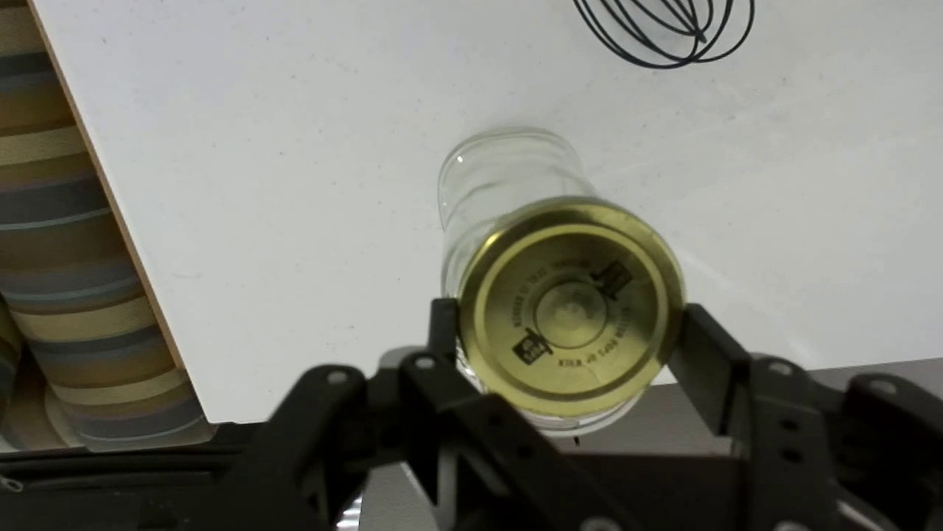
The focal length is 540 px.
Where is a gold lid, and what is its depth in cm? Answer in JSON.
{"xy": [545, 258], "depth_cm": 15.0}
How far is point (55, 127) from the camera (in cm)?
34.6
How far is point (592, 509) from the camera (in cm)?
7.2
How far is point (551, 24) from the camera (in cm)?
28.7
